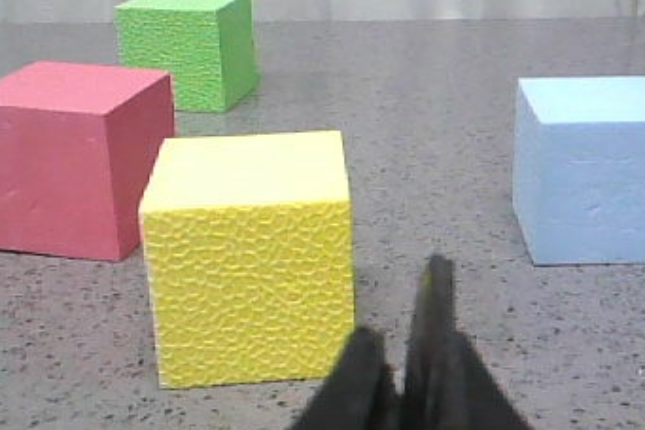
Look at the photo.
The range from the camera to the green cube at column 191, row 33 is 20.7 in.
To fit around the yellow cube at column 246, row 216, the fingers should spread 2.3 in.
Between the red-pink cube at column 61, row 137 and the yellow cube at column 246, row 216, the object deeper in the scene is the red-pink cube.
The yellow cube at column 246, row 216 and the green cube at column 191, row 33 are 11.3 in apart.
